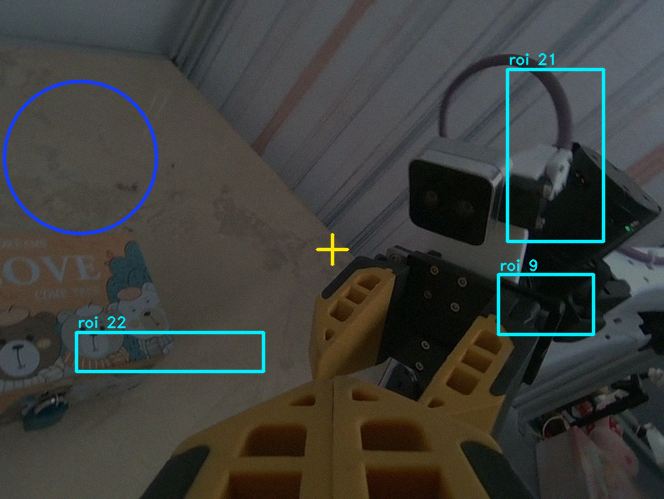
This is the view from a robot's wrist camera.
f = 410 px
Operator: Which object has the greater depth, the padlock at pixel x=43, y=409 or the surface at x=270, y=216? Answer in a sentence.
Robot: The surface at x=270, y=216 is the more distant one.
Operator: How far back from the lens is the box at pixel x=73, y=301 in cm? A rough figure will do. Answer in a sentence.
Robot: I'd say 32 cm.
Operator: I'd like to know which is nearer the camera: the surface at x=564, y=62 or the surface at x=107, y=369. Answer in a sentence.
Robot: That would be the surface at x=107, y=369.
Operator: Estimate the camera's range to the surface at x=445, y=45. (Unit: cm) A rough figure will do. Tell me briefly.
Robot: 68 cm from the camera.
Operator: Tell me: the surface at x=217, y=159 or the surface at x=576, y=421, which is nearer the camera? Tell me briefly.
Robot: The surface at x=217, y=159.
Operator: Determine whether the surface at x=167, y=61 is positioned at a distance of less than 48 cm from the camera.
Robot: nope
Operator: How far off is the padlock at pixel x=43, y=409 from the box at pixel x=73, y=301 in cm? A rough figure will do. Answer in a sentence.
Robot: It's about 8 cm.
